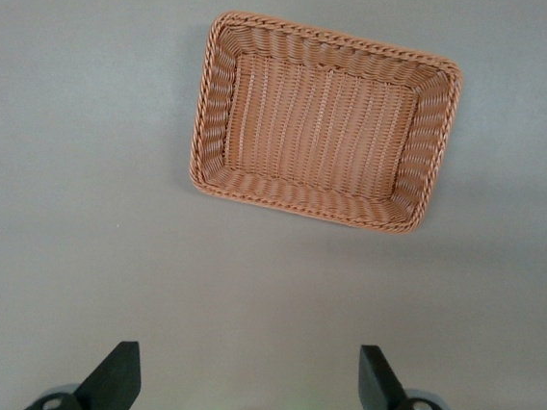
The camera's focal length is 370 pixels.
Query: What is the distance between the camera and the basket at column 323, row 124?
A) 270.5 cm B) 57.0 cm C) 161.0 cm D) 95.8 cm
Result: B)
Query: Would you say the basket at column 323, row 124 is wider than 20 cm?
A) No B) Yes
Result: B)
